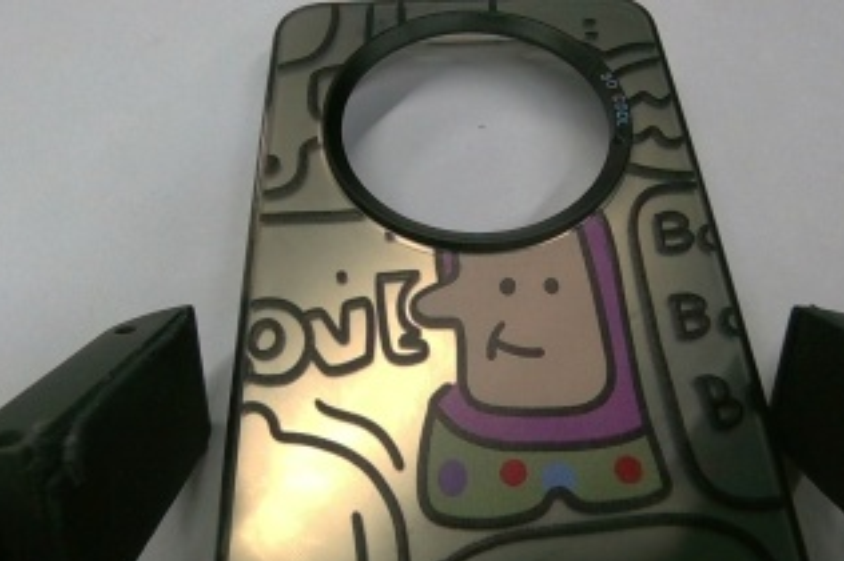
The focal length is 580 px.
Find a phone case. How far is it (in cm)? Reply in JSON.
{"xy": [506, 474], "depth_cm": 8.0}
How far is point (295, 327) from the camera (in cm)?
9.0
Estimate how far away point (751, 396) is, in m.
0.083
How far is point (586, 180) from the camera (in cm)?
11.6
